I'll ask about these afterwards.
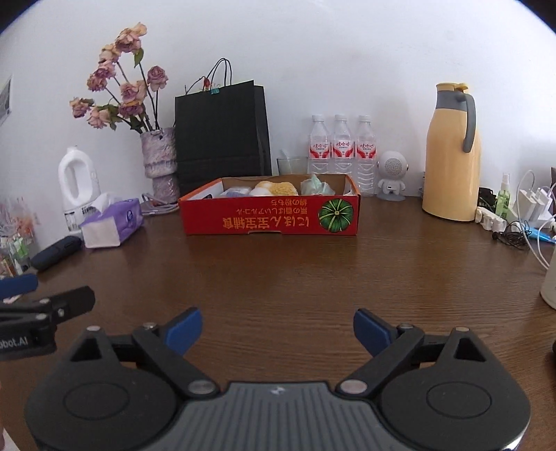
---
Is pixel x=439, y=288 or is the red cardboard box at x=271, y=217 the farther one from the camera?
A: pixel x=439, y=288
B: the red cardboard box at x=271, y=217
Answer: B
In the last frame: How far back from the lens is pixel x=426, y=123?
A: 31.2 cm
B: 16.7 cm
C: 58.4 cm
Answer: C
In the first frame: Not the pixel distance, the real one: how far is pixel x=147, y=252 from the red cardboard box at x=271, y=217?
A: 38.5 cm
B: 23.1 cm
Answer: B
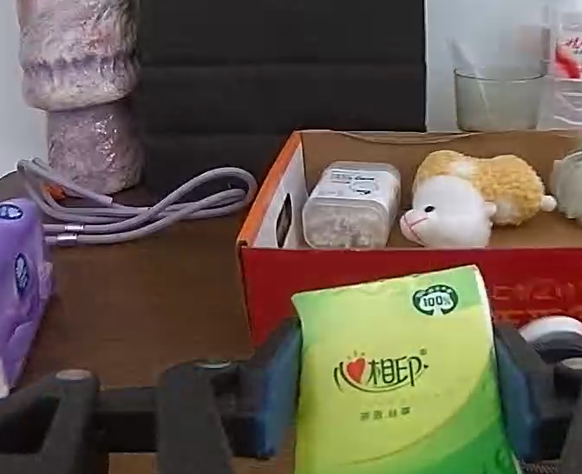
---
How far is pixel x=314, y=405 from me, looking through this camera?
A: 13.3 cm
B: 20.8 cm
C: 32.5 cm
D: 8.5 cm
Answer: A
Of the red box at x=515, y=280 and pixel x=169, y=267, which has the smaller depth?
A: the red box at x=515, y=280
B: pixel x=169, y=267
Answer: A
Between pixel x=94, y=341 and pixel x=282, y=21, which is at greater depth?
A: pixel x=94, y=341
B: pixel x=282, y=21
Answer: B
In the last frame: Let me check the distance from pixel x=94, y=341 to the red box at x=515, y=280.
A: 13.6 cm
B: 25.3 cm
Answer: B
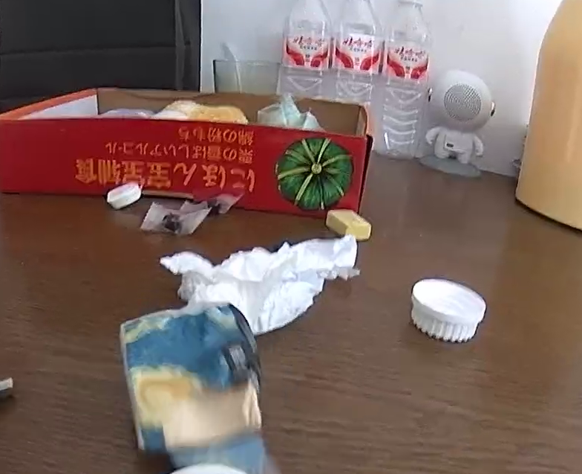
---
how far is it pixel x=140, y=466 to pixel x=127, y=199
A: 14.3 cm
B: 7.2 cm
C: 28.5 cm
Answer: C
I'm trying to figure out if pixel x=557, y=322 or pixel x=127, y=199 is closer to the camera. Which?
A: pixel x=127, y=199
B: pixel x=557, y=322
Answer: B
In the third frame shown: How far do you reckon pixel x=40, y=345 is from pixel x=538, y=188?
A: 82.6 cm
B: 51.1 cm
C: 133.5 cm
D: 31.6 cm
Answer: B
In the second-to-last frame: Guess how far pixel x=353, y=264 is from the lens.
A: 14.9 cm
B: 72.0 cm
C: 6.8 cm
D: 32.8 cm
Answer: D
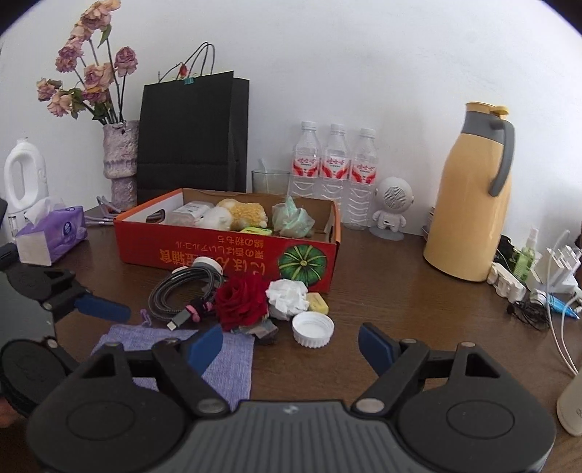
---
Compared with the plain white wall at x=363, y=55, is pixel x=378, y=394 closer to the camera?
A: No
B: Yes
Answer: B
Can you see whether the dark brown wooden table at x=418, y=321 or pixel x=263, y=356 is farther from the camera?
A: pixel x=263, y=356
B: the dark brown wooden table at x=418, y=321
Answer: B
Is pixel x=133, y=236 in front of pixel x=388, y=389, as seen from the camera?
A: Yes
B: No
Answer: B
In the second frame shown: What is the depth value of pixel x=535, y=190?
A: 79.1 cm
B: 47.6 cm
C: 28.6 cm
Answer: B
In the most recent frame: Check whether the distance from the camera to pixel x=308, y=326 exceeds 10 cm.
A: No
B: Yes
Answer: B
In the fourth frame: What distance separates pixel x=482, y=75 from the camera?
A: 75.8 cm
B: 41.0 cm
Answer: B
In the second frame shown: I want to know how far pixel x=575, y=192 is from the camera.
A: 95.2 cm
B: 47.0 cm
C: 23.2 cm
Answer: B
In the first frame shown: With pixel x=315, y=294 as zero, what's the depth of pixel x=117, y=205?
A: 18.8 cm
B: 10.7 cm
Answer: A
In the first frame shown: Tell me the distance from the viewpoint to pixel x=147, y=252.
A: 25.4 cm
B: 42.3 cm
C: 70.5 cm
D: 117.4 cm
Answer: B
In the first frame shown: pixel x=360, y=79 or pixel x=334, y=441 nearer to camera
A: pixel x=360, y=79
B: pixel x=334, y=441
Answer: B
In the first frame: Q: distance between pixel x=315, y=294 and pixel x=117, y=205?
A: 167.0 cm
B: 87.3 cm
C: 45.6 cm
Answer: C
